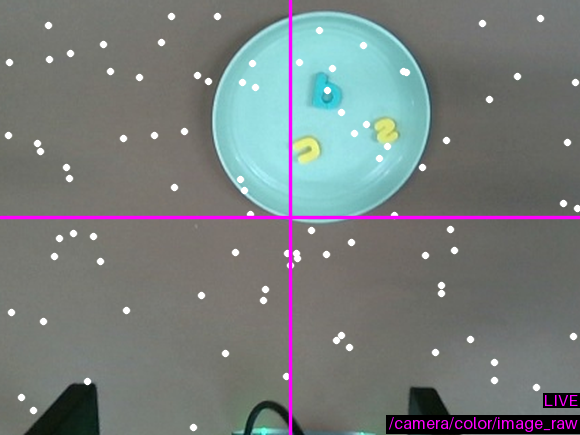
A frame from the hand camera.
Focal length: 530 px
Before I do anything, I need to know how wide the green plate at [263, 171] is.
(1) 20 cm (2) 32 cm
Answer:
1
